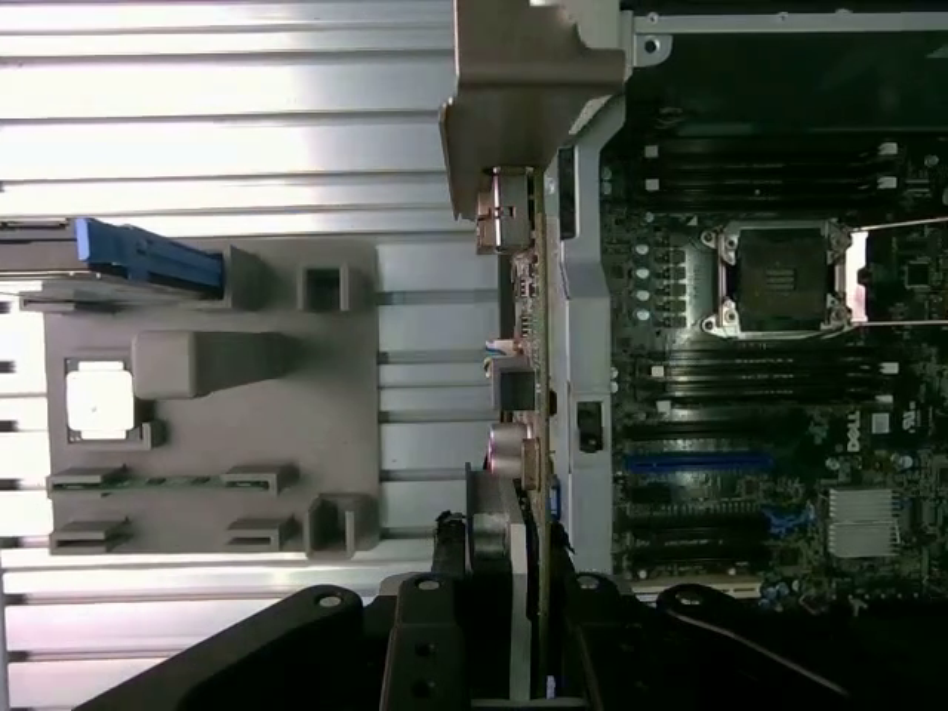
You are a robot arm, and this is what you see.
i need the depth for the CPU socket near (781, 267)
14.6 inches

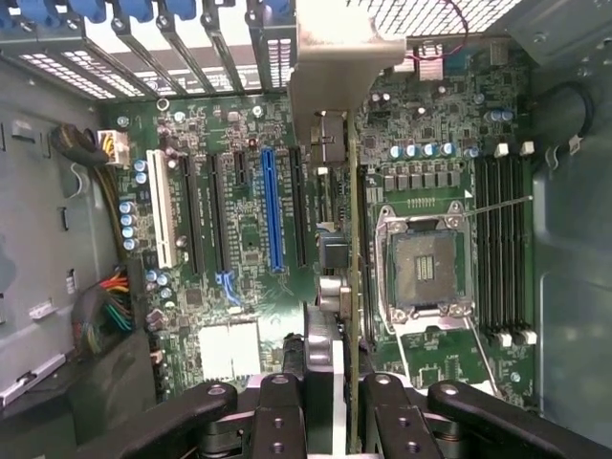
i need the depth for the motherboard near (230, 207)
11.3 inches

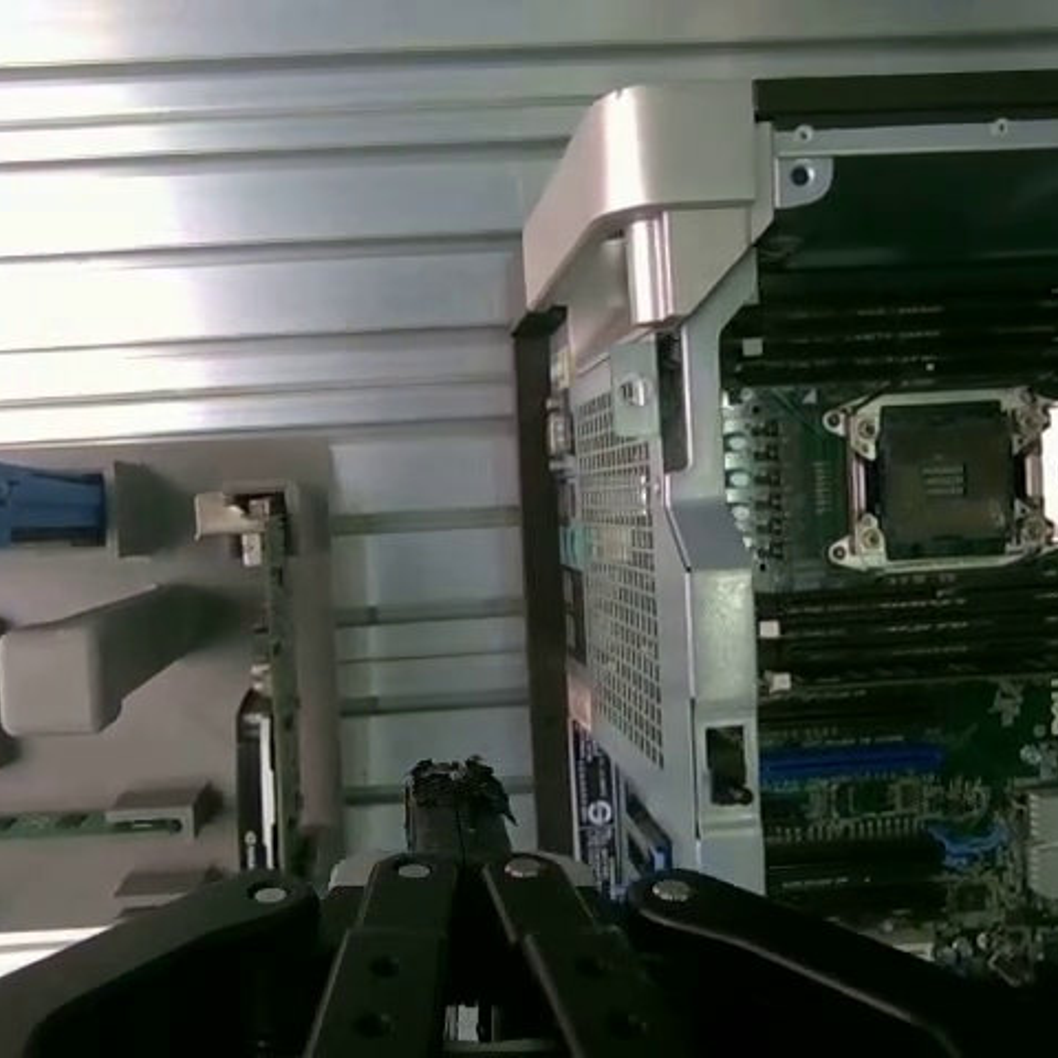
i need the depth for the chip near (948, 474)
14.4 inches

